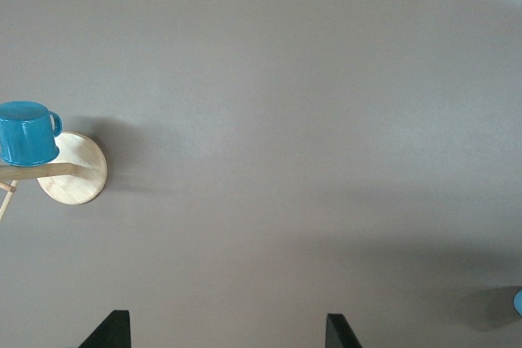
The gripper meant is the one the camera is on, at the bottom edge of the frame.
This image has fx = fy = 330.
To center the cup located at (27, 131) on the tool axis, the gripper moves 11.3 inches to the left and 5.4 inches up.
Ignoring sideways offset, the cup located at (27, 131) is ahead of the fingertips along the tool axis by 11.5 inches.
